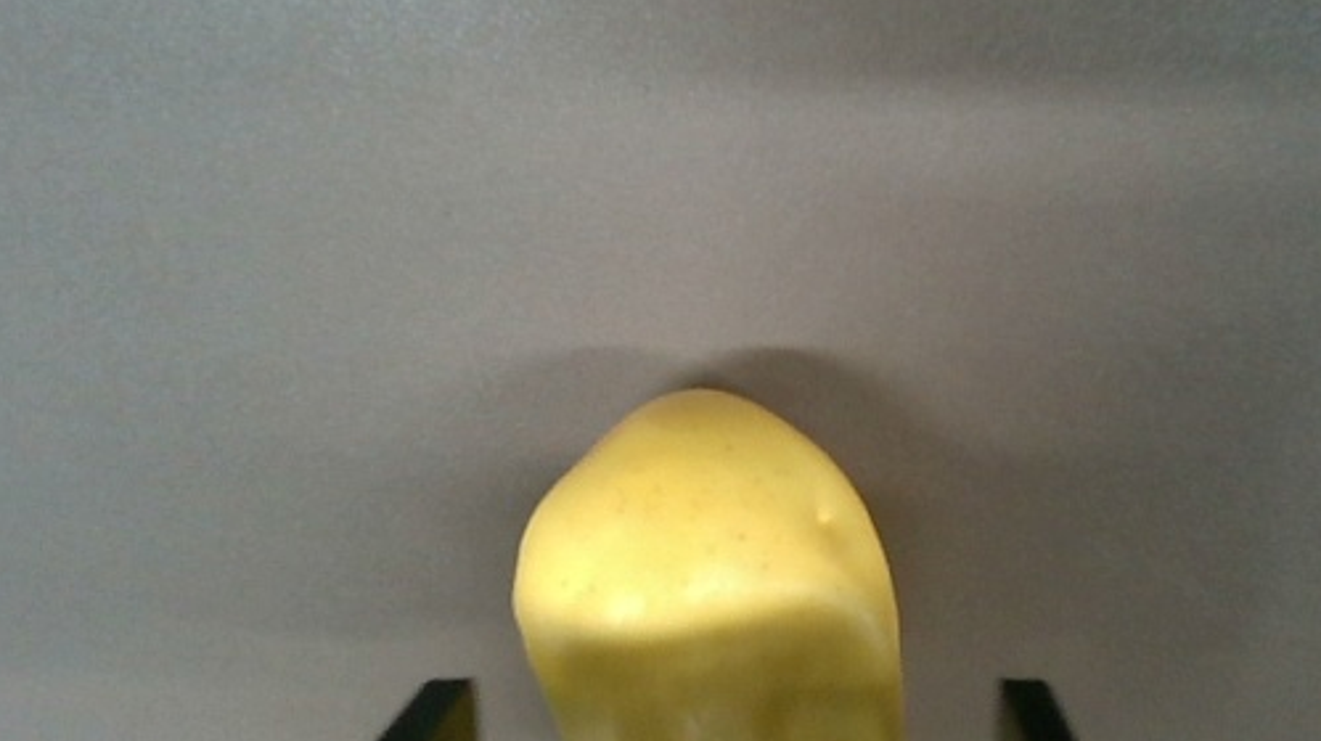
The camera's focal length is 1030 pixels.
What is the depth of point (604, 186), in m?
0.156
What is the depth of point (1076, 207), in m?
0.152
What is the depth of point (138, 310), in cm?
17.1
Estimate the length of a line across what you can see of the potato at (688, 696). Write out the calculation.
Physical size: about 5.2 cm
Opposite edges: (561, 739), (895, 627)
Apparent size = sqrt((895 - 561)^2 + (739 - 627)^2) = 352 px
